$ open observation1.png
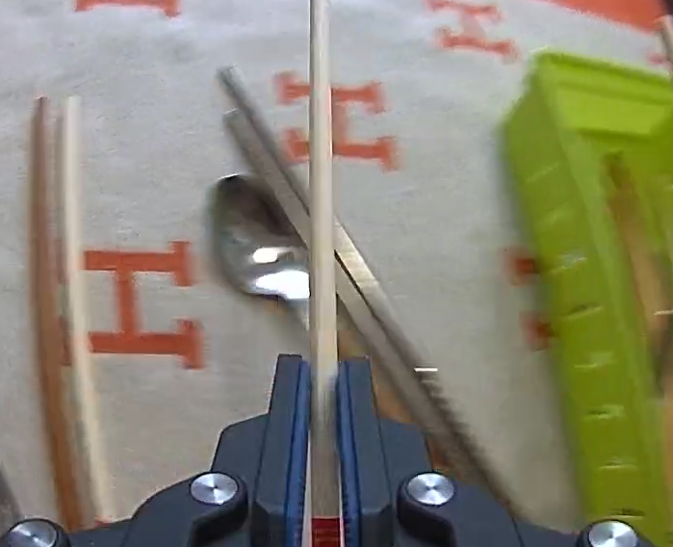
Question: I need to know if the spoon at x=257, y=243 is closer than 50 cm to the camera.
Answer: yes

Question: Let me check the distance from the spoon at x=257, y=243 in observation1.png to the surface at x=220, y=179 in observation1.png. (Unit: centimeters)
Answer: 3.0 cm

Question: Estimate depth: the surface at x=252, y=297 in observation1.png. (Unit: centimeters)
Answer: 20.4 cm

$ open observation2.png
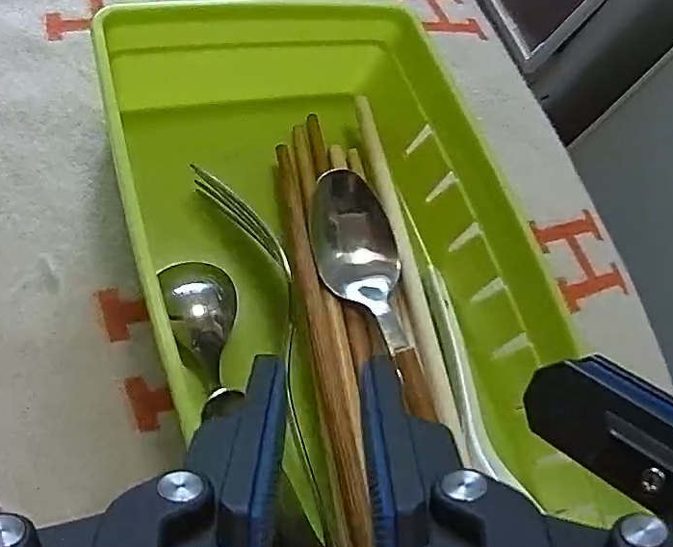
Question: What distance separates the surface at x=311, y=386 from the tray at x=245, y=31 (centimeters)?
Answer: 11.9 cm

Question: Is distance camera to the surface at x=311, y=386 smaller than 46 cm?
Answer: yes

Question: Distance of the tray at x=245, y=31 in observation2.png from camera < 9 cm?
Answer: no

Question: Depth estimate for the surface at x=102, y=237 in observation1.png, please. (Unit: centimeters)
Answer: 19.4 cm

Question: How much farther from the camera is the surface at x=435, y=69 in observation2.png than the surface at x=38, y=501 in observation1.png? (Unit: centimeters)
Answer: 4.4 cm

